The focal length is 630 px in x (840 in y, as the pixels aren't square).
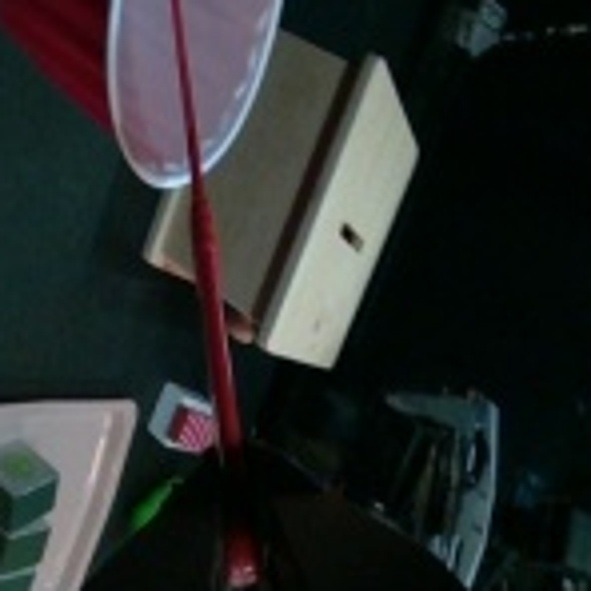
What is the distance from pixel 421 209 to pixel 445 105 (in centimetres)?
11.0

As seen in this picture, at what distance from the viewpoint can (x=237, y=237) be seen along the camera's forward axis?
419 mm

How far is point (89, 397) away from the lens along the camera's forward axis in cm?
43.0

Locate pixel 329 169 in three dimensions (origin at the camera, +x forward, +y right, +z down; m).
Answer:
(0.395, 0.020, -0.057)

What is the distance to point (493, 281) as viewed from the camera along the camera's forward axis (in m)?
0.894

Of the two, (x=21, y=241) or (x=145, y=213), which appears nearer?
(x=21, y=241)

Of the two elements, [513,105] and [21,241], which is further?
[513,105]

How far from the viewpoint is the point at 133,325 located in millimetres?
449

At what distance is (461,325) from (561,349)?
12.7cm

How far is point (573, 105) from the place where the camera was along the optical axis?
34.67 inches

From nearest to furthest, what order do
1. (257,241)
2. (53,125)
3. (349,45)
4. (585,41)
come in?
(53,125)
(257,241)
(349,45)
(585,41)

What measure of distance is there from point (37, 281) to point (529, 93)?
0.747m

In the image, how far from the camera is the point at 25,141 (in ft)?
1.020

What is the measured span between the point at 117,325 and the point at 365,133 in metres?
0.192

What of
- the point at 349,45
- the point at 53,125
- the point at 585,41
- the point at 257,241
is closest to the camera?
the point at 53,125

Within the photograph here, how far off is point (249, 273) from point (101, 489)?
189mm

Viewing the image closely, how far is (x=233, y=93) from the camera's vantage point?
272 millimetres

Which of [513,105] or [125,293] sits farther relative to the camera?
[513,105]

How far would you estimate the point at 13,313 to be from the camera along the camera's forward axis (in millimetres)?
338

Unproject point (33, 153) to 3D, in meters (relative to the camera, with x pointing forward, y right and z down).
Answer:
(0.318, -0.135, -0.055)

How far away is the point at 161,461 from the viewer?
0.566 meters

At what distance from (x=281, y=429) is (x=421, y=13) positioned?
396mm

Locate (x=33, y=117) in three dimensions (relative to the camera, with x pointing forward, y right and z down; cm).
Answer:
(31.1, -13.2, -6.8)
